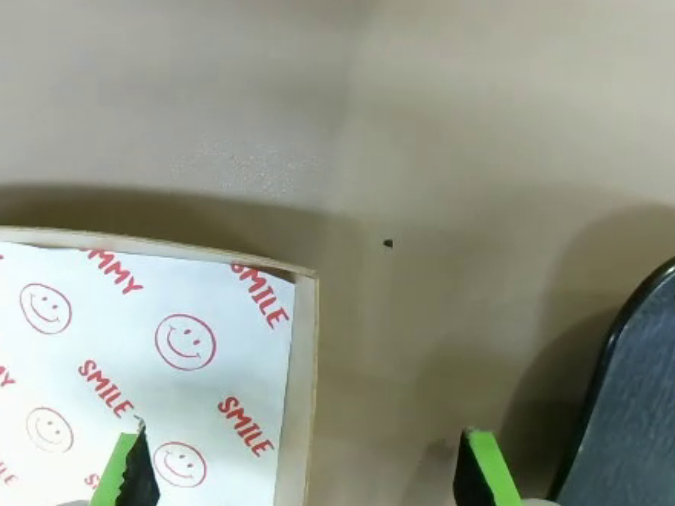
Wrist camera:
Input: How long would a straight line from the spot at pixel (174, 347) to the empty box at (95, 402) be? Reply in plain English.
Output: My estimate is 0.03 m.
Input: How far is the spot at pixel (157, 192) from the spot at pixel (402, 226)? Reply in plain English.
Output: It comes to 0.07 m.
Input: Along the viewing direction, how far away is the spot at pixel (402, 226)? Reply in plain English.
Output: Close to 0.14 m.
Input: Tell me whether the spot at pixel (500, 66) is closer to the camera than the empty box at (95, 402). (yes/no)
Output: yes
